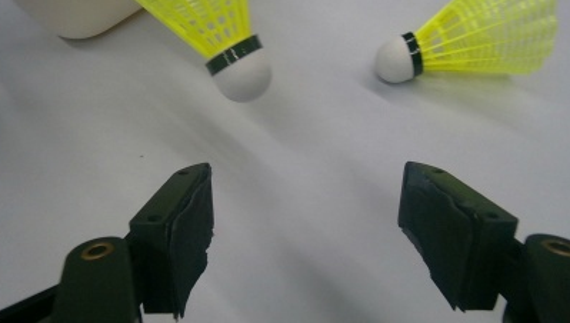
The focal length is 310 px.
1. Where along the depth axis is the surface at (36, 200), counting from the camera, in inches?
6.8
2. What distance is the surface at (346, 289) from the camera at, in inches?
5.6
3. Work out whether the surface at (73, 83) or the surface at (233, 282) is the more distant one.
surface at (73, 83)
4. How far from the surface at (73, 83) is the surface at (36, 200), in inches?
3.5
